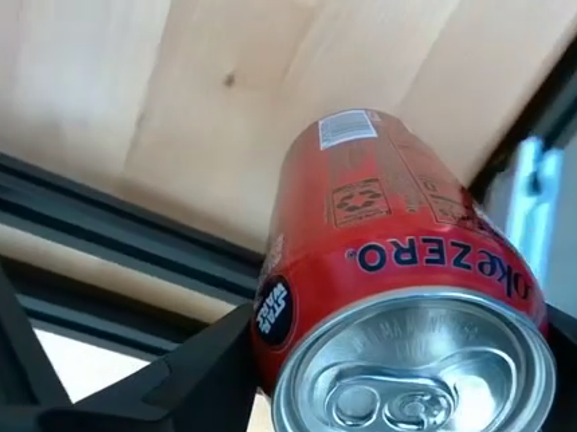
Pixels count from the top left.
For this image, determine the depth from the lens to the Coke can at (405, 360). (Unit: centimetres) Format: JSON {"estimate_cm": 8}
